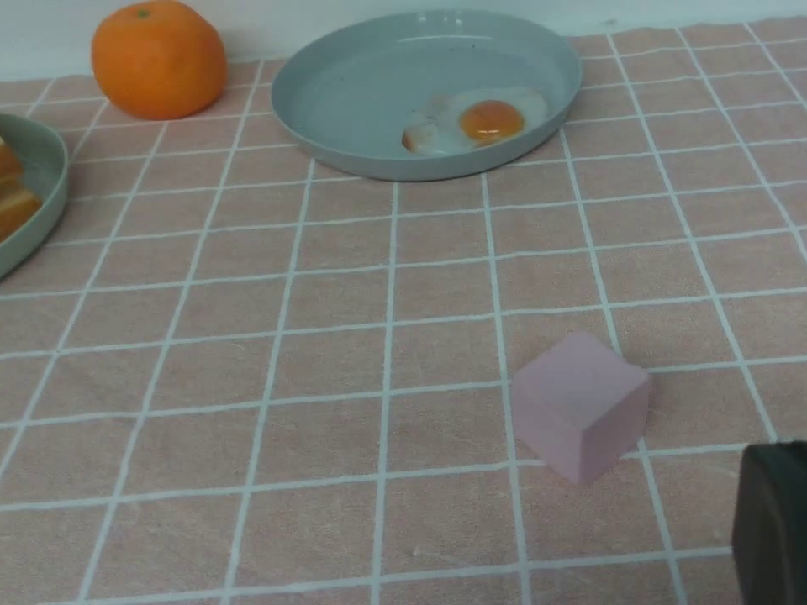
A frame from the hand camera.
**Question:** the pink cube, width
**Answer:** 49 mm

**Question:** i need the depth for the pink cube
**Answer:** 250 mm

